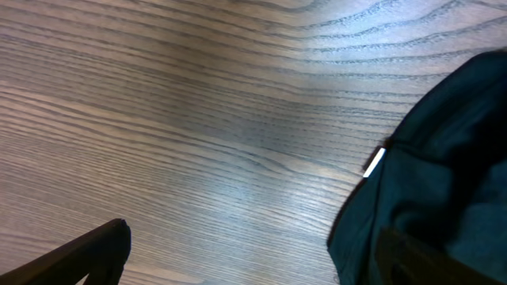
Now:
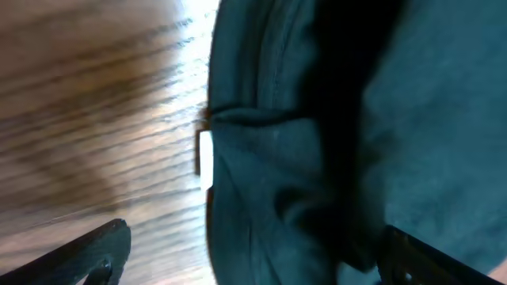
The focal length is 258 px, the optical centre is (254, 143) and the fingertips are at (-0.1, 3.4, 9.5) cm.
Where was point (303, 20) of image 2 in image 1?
[473, 121]
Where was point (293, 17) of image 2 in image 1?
[467, 118]
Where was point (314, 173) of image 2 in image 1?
[435, 200]
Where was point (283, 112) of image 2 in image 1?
[435, 159]
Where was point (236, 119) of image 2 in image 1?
[407, 150]
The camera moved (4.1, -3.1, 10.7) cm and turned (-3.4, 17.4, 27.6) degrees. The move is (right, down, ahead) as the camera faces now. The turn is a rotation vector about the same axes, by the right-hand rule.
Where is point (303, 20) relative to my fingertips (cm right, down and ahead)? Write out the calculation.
In image 1: (473, 121)
Lens distortion: too large to triangulate
Estimated depth ≈ 9.6 cm
Right of the camera = (x − centre x) × depth ÷ focal length = (303 − 254) × 9.6 ÷ 258 = 1.8 cm
Down from the camera = (y − centre y) × depth ÷ focal length = (20 − 143) × 9.6 ÷ 258 = -4.6 cm
Offset = (right, down, depth) − fingertips = (1.8, -4.6, 9.6) − (-0.1, 3.4, 9.5) = (1.9, -8.0, 0.1) cm
Between the fingers? no
